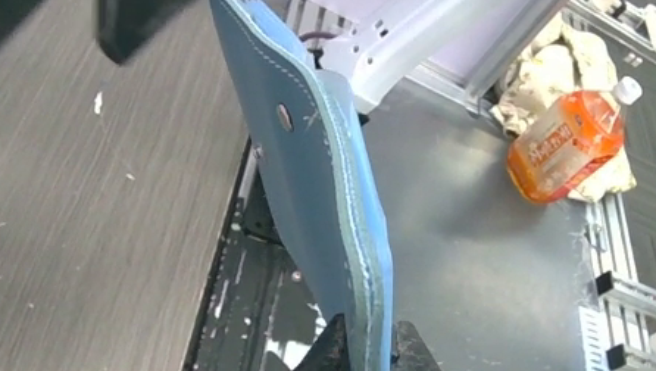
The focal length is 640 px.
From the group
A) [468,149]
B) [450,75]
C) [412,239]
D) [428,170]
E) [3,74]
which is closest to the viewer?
[3,74]

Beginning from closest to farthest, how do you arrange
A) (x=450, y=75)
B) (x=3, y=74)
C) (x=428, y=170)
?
(x=3, y=74) < (x=428, y=170) < (x=450, y=75)

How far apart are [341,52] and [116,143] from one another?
23.7 centimetres

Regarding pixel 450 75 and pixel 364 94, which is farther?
pixel 450 75

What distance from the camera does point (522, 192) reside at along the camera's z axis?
87.9 centimetres

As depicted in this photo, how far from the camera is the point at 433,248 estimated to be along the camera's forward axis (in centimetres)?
74.7

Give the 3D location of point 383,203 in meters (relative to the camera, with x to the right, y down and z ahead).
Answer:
(0.066, 0.022, 0.753)

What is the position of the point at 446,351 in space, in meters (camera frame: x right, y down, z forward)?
(0.128, 0.178, 0.666)

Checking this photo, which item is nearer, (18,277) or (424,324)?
(18,277)

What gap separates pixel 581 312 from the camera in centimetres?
79.9

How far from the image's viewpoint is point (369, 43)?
0.576 m

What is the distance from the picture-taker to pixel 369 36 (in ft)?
1.899

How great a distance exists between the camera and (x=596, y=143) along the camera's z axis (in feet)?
2.566

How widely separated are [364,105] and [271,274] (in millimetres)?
188

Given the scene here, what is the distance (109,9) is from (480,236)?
0.649 m

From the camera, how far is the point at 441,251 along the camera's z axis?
0.750m

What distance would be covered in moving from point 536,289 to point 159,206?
1.537 feet

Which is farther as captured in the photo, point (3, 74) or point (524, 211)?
point (524, 211)

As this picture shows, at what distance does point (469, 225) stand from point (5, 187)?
514mm

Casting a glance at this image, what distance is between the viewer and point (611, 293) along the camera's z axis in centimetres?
82.7

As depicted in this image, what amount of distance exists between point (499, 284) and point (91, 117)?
1.611 feet

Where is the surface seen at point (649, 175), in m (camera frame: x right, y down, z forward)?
(1.497, -0.048, 2.863)

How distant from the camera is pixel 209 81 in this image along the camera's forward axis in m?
0.747
